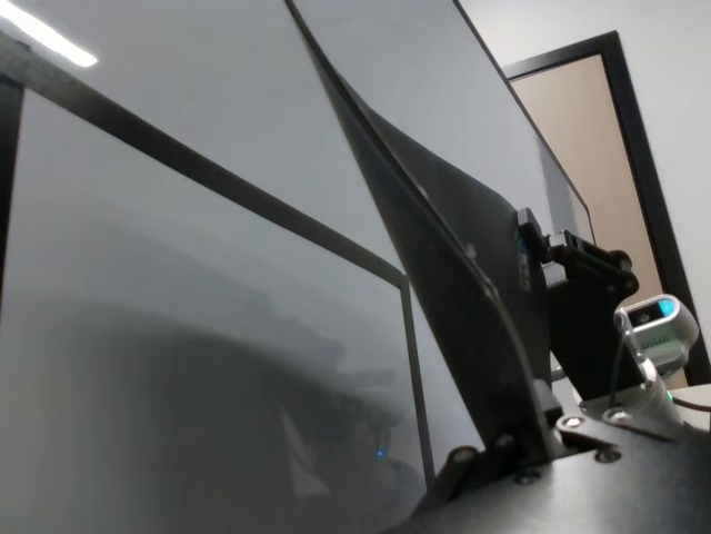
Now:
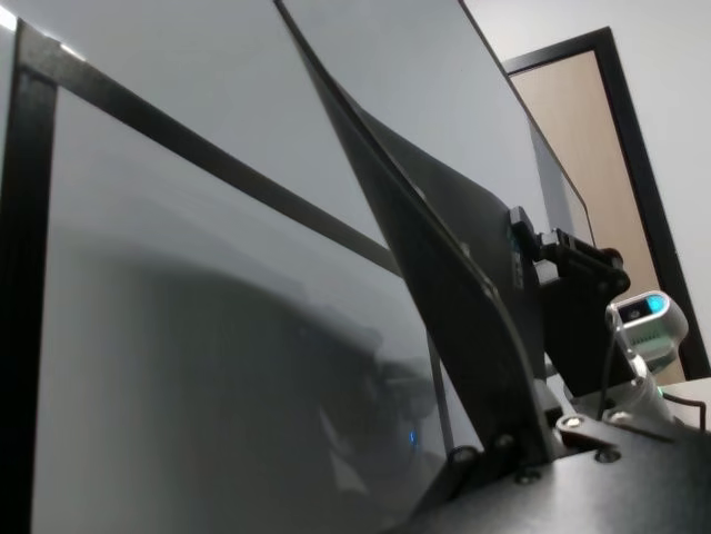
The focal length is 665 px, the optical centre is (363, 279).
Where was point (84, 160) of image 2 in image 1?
[49, 161]
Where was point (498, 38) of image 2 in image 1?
[504, 40]
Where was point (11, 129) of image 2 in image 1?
out of view
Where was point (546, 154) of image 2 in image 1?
[547, 156]
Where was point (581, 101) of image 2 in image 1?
[587, 105]
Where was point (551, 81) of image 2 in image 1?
[557, 84]
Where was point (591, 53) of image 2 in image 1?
[598, 58]
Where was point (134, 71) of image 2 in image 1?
[105, 74]
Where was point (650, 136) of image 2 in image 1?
[655, 140]
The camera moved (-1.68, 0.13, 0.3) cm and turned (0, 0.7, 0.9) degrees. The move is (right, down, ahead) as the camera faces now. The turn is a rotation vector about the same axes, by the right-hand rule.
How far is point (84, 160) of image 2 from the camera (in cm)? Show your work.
Same point in image 1: (49, 161)
Lens distortion: small
With the camera's turn undone = (49, 161) rotated by (0, -0.7, -0.9) degrees = (37, 165)
Shift in x = 37 - 84 = -47 px
Pixels from centre = 37 - 363 = -326 px
Depth = (focal length × move right - pixels from centre × move ahead) / shift = (665 × (-1.68) - (-326) × 0.3) / (-47) = (-1117.2 - (-97.8)) / (-47) = -1019.4 / (-47) = 21.7 cm
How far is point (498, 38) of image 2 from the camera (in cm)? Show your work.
Same point in image 1: (504, 40)
Lens distortion: small
With the camera's turn undone = (504, 40) rotated by (0, -0.7, -0.9) degrees = (492, 38)
Shift in x = 492 - 498 = -6 px, too small to triangulate
Estimated depth ≈ 206.1 cm
